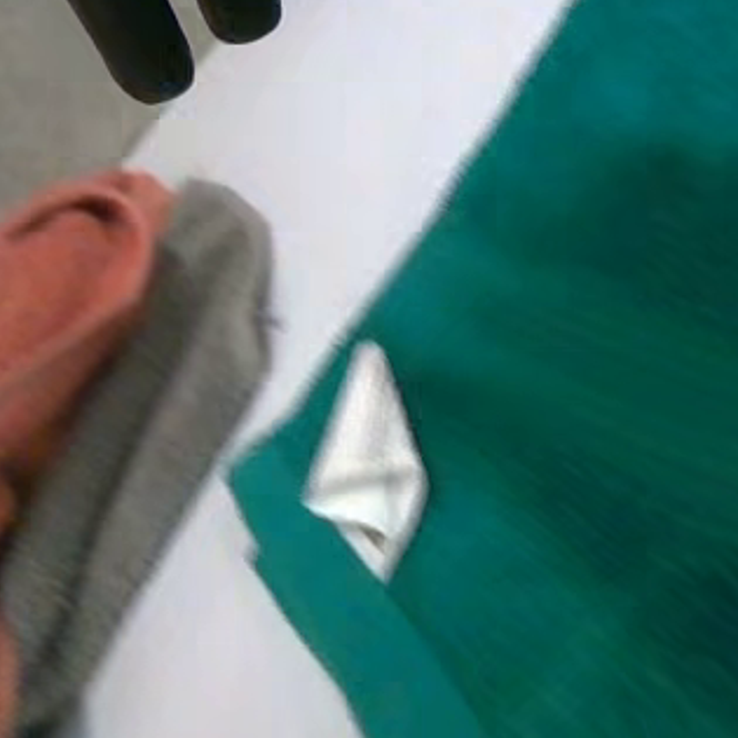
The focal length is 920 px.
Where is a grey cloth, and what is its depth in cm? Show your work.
Position in the image: (155, 422)
Edge pixels: (43, 483), (164, 541)
Span in pixels = √((164 - 43)² + (541 - 483)²) = 134 px
Actual span ≈ 4.2 cm
Distance from the camera = focal length × actual span / span in pixels = 920 × 4.2 / 134 = 28.8 cm
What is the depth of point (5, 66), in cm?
59.2
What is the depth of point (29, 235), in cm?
35.2
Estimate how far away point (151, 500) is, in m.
0.294
